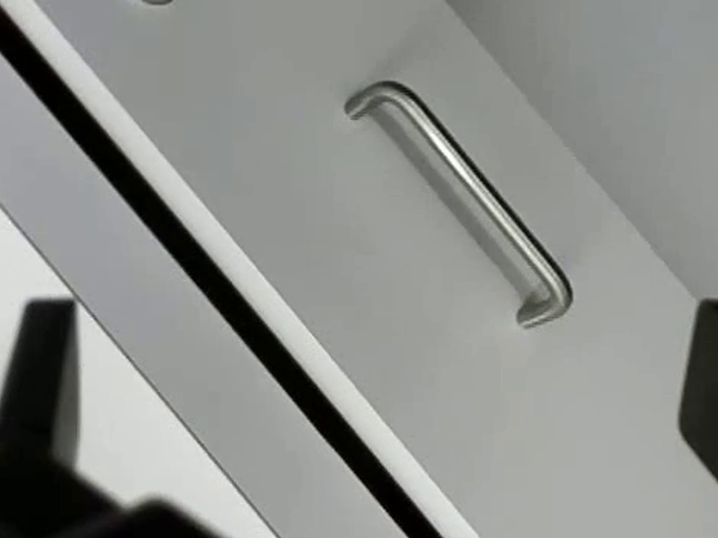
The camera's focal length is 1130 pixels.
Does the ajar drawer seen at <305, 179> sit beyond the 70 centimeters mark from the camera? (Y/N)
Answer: N
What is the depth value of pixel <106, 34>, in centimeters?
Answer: I'd say 39.4 centimeters.
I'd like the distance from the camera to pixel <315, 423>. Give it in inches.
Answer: Maybe 16.7 inches.
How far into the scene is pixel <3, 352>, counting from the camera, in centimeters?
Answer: Roughly 42.8 centimeters from the viewpoint.
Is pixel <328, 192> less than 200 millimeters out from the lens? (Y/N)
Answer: N
